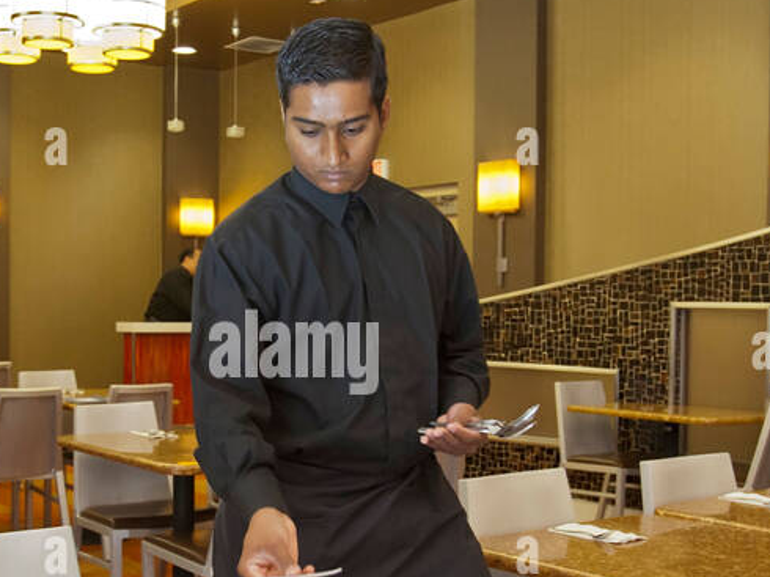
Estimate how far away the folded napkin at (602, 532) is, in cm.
289.5
